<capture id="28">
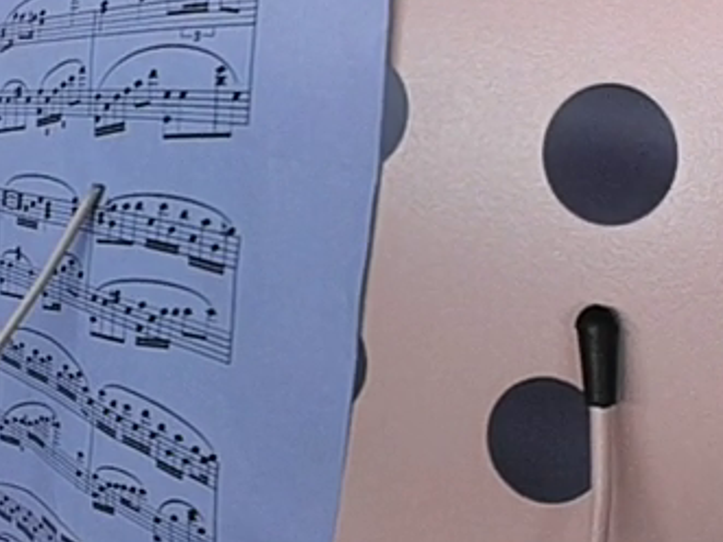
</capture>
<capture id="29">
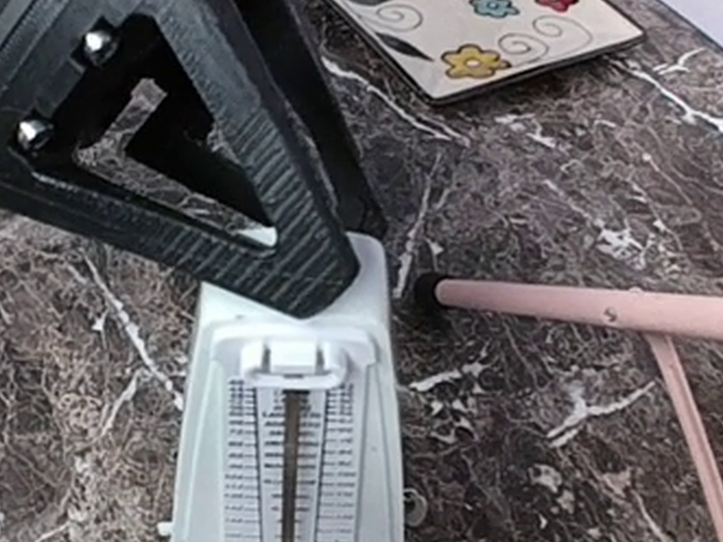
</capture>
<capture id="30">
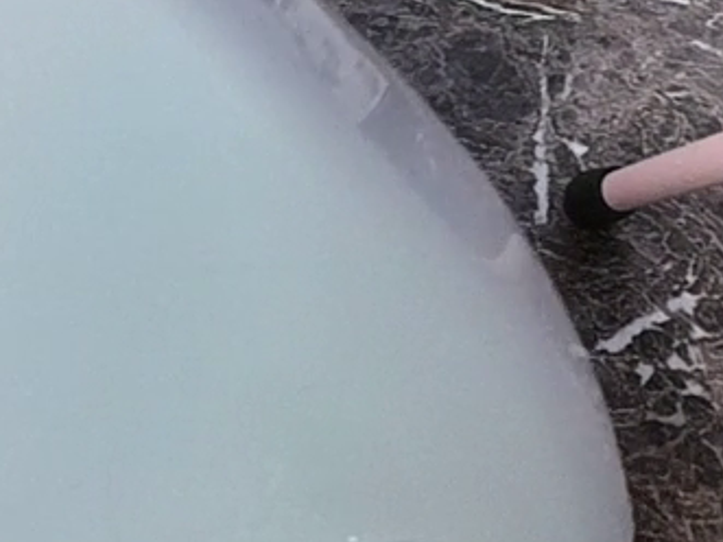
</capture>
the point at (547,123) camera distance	0.287 m.
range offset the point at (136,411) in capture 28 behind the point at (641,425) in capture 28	0.054 m.
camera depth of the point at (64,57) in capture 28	0.161 m.
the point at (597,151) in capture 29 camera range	0.475 m.
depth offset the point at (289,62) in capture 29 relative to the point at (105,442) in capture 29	-0.144 m.
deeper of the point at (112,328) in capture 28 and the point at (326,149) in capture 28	The point at (112,328) in capture 28.
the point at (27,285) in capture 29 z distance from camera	0.390 m.
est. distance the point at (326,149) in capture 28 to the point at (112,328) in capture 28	0.068 m.
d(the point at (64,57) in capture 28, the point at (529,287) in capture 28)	0.120 m.
